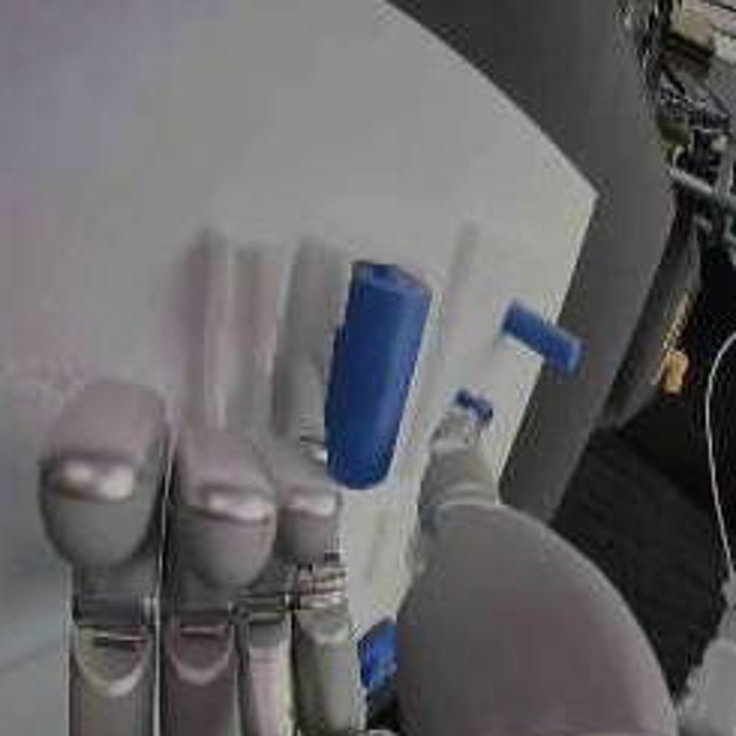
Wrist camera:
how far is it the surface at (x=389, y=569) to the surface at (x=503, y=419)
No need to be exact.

12 cm

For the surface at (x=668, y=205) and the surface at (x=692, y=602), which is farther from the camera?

The surface at (x=692, y=602)

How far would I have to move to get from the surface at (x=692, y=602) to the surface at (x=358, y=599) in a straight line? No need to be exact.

196 cm

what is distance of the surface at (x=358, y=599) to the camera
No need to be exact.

23 cm

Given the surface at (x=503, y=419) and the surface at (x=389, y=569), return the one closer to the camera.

The surface at (x=389, y=569)

